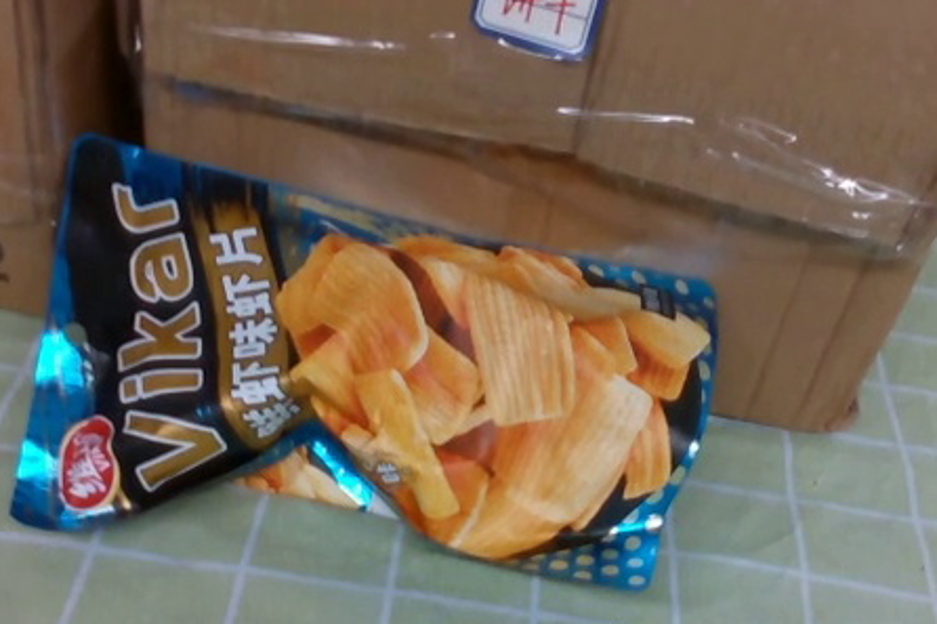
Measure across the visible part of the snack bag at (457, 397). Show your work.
Physical size ~ 21.8 cm
Opposite edges: (47, 328), (701, 439)
Apparent size = sqrt((701 - 47)**2 + (439 - 328)**2) = 663 px
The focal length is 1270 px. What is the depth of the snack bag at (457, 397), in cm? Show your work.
Depth = focal length * physical size / apparent size = 1270 * 21.8 / 663 = 41.8 cm
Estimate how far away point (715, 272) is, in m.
0.457
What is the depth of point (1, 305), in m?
0.486
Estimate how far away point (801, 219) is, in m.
0.430
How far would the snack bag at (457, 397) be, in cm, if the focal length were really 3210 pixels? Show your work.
Depth = focal length * physical size / apparent size = 3210 * 21.8 / 663 = 105.5 cm
